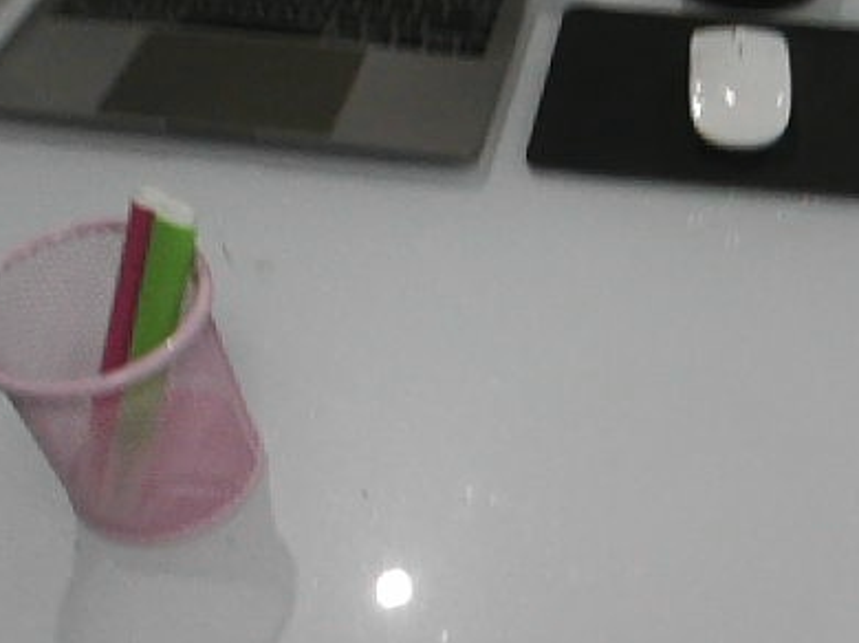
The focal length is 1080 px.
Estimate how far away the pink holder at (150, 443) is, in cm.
42.7
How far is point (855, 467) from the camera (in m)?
0.486
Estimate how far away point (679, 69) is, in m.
0.676
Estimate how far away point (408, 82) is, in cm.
65.1
